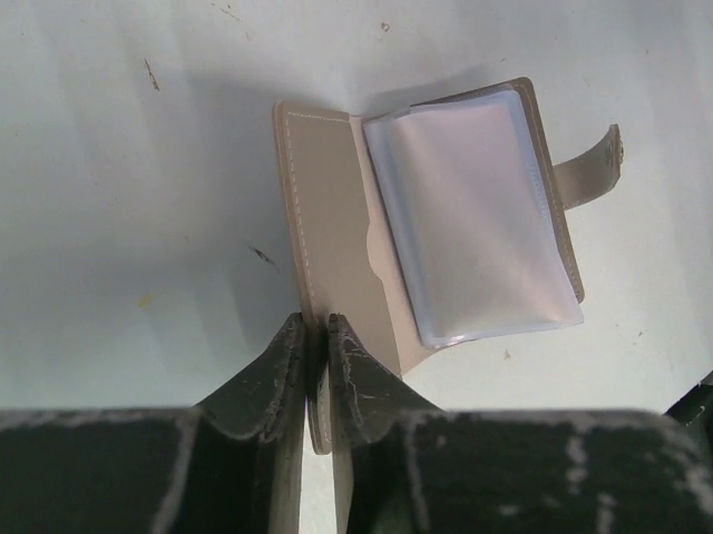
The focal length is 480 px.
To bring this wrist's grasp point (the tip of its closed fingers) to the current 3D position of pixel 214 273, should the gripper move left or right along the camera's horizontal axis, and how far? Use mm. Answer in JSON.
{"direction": "left", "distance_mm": 36}

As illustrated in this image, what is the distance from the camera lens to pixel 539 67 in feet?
0.866

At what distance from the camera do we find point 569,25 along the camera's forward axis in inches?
11.06

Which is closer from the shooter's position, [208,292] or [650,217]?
[208,292]

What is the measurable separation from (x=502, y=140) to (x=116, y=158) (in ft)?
0.474

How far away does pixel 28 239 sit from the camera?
132 millimetres

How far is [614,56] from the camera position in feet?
0.995

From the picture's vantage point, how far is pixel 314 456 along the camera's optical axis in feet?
0.584

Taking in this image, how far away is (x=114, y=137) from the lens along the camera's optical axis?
146 millimetres

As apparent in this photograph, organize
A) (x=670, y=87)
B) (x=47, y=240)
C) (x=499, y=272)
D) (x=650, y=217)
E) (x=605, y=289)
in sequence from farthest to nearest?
(x=670, y=87)
(x=650, y=217)
(x=605, y=289)
(x=499, y=272)
(x=47, y=240)

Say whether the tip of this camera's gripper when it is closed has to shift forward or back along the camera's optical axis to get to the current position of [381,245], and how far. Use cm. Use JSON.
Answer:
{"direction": "forward", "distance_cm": 4.6}

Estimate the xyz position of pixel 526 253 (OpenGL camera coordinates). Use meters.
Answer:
(0.067, 0.006, -0.195)

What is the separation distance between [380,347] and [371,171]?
71 millimetres

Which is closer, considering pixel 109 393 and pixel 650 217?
pixel 109 393

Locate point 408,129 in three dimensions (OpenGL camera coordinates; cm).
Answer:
(2.0, 5.4, -18.9)

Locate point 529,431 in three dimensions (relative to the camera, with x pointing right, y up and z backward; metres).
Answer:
(0.012, -0.011, -0.033)

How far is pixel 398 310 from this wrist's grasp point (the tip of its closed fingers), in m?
0.058

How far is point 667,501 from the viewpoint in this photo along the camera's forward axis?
3.1 cm

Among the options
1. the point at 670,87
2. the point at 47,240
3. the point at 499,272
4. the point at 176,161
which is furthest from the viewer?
the point at 670,87

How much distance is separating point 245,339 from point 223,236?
0.037 meters

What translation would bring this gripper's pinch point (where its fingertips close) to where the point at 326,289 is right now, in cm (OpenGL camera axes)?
(0.3, 1.1, 0.3)

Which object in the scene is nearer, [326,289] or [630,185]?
[326,289]

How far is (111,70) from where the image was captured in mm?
147

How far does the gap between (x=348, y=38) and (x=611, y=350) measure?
0.736 ft

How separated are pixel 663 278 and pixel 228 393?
322 millimetres

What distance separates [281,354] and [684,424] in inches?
12.64

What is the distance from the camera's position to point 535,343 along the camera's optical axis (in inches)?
9.83
